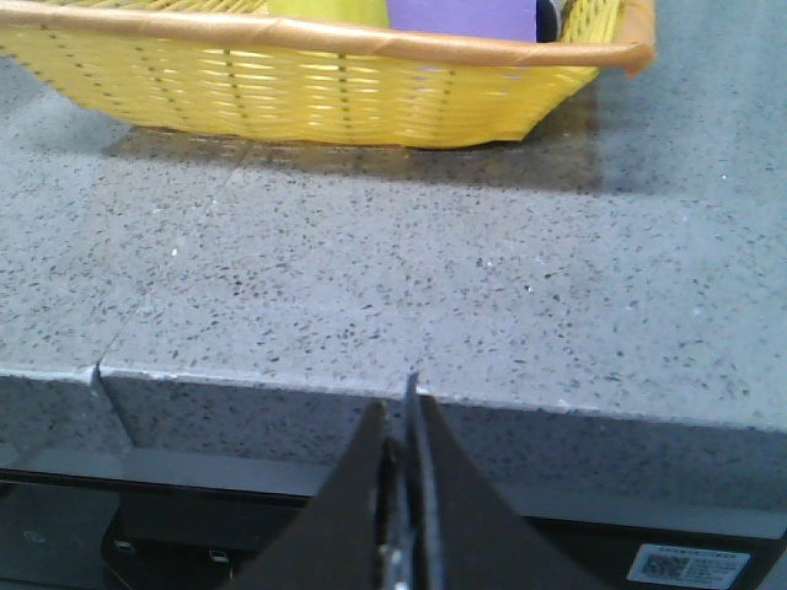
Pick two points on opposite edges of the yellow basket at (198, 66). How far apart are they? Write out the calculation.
True size ≈ 24.1 cm
Opposite edges: (36, 73), (595, 73)
Size in pixels = 595 - 36 = 559 px
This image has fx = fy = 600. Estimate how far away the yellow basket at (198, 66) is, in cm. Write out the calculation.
Depth = focal length · true size / size in pixels = 600 · 24.1 / 559 = 25.9 cm
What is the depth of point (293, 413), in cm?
18.4
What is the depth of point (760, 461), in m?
0.17
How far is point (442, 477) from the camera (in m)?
0.08
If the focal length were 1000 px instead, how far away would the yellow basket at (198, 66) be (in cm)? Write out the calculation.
Depth = focal length · true size / size in pixels = 1000 · 24.1 / 559 = 43.1 cm
